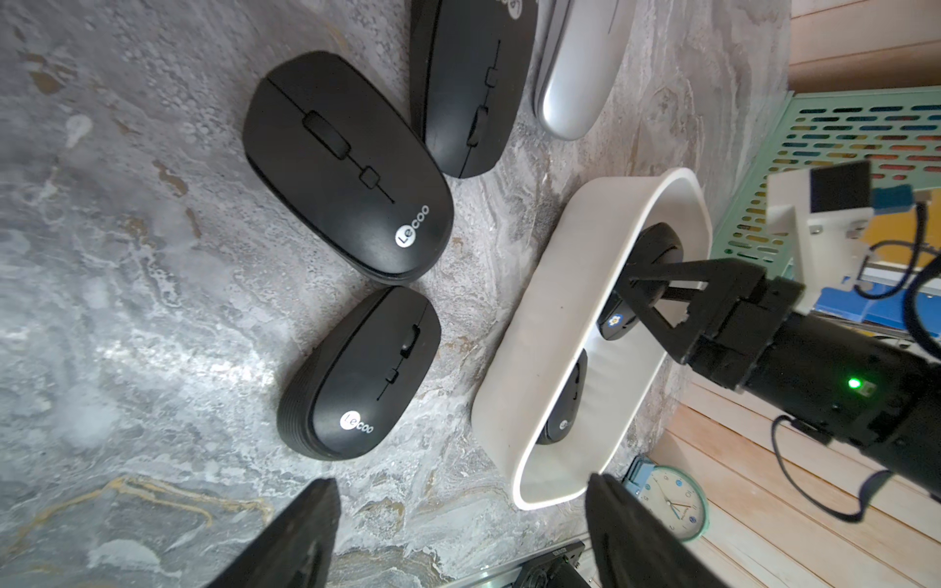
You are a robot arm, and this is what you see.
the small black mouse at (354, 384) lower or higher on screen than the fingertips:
higher
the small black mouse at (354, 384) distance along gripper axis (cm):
6.1
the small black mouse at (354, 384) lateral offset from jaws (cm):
left 5.1
